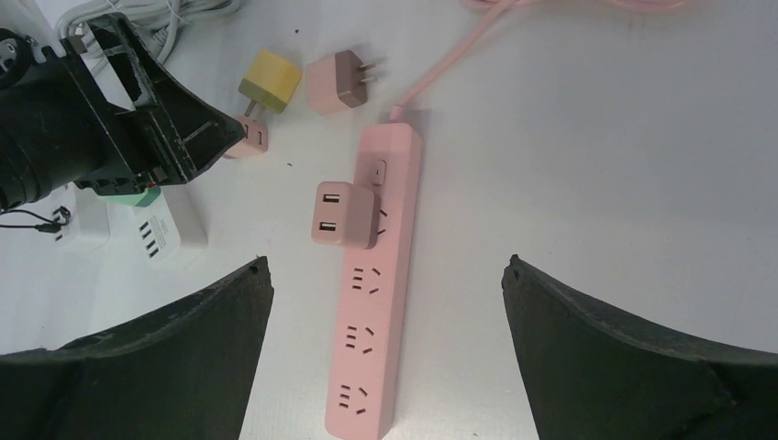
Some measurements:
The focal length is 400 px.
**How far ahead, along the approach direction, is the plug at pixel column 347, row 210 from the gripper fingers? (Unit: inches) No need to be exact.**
3 inches

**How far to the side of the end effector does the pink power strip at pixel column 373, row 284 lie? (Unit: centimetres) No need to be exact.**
1 centimetre left

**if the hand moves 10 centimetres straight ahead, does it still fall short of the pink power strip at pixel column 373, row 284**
No

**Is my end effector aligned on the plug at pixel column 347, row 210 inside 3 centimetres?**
No

